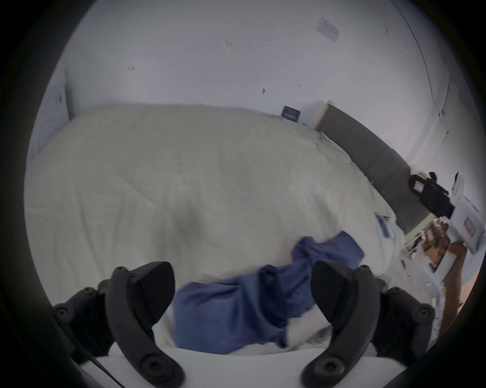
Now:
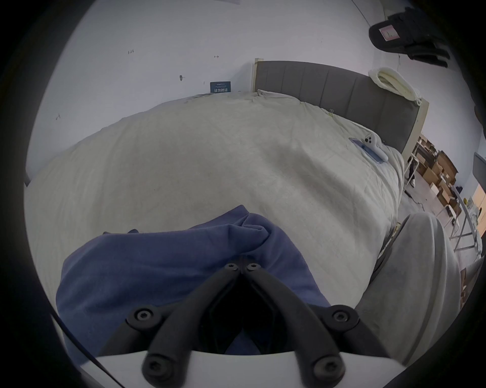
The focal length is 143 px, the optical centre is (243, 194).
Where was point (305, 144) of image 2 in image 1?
[347, 213]
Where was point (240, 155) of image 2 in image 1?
[316, 213]
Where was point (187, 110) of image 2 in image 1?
[272, 138]
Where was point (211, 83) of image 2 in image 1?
[285, 107]
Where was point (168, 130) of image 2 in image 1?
[266, 161]
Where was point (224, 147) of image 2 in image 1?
[308, 202]
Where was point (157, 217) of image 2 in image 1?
[279, 242]
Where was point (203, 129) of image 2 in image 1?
[293, 175]
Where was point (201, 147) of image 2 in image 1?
[295, 195]
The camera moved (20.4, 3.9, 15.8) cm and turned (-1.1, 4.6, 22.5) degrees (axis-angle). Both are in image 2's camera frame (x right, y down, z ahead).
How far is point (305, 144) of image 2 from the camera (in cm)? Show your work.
In image 1: (347, 213)
Lens distortion: too large to triangulate
Depth: about 32.5 cm
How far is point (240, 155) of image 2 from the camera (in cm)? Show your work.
In image 1: (316, 213)
Lens distortion: too large to triangulate
Depth: about 26.6 cm
